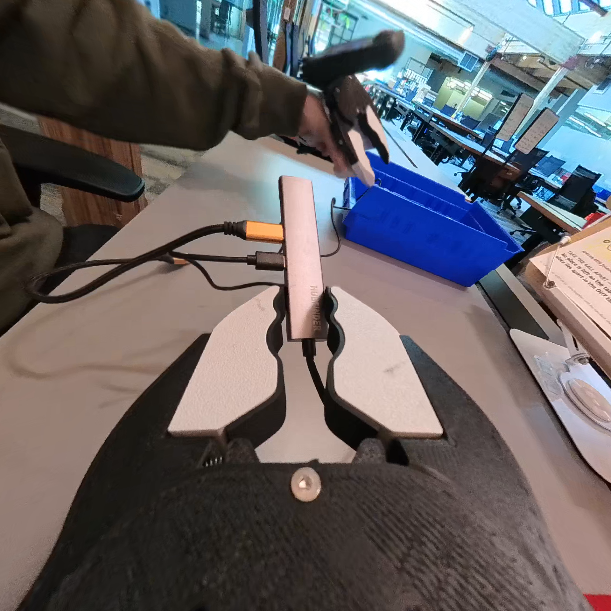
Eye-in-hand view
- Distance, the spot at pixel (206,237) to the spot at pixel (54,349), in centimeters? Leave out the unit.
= 20
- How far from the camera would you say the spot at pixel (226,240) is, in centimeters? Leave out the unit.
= 34
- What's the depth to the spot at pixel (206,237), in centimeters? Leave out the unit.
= 33
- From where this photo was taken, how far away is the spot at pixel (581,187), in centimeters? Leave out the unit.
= 320
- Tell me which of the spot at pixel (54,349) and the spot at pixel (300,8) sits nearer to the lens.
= spot at pixel (54,349)
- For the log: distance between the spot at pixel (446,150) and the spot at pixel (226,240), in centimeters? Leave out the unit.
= 411
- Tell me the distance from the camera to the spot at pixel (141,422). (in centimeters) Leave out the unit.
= 6
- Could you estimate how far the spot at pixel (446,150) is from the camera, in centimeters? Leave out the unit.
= 337
